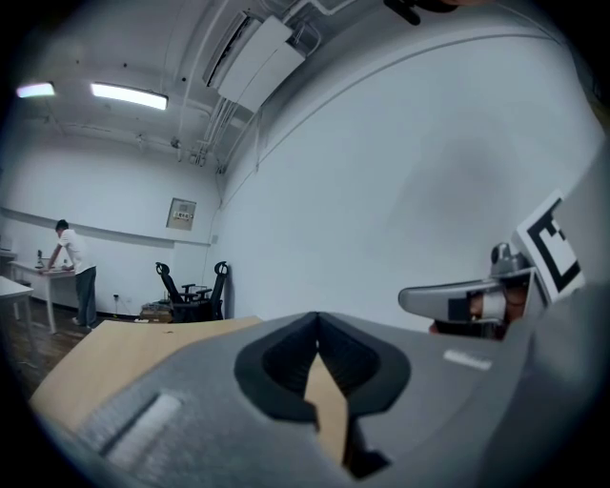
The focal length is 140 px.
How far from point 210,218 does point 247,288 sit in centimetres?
206.7

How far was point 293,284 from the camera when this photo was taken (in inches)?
27.75

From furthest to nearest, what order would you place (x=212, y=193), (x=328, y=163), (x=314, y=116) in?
(x=212, y=193)
(x=314, y=116)
(x=328, y=163)

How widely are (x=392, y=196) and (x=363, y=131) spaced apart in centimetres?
35.6

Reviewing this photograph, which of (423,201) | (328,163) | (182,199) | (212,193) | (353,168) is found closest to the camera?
(423,201)

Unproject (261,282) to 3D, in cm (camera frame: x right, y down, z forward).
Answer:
(-34.7, 28.1, 94.5)

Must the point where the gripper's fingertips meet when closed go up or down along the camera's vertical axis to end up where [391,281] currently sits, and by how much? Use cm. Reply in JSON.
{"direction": "down", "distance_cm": 6.5}

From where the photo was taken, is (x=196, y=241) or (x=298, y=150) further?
(x=196, y=241)

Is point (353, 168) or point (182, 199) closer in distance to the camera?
point (353, 168)

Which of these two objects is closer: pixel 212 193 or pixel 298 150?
pixel 298 150

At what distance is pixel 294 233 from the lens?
0.756m

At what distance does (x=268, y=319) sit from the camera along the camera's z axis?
2.739 ft

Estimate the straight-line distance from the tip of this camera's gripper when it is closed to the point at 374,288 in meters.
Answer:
0.380

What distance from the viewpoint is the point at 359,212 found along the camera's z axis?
499mm

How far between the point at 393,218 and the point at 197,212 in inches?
118.60

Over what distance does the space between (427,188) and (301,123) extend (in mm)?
993

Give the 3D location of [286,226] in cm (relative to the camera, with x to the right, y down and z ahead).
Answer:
(-14.7, -9.1, 81.8)

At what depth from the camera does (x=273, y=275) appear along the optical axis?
848mm

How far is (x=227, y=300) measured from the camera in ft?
4.989

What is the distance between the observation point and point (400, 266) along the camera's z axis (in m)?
0.379

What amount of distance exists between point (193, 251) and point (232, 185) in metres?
1.367

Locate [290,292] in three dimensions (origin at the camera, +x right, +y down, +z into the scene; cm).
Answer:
(-11.1, 25.8, 71.3)

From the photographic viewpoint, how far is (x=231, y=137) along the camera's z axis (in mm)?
1893

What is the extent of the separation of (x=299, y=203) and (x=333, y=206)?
0.771ft

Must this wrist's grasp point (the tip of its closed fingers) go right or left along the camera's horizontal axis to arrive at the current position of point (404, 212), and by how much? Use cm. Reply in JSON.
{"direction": "right", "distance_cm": 27.2}

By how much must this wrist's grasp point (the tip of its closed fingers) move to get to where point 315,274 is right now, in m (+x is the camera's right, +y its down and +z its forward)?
(0.009, 0.088, 0.498)

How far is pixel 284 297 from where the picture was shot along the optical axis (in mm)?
740
